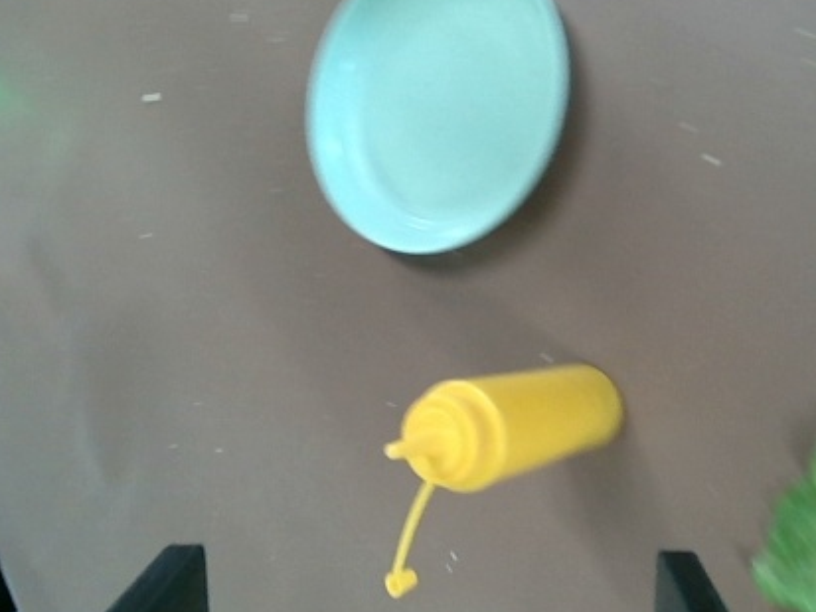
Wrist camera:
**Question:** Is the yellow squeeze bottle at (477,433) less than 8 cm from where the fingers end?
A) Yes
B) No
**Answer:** B

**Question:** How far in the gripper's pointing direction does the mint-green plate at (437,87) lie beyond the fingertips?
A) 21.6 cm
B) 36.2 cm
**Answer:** B

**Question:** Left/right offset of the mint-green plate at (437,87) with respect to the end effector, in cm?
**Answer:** Left 2.0 cm.

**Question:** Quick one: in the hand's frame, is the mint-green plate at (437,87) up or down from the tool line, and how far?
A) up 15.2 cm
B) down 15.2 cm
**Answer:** A

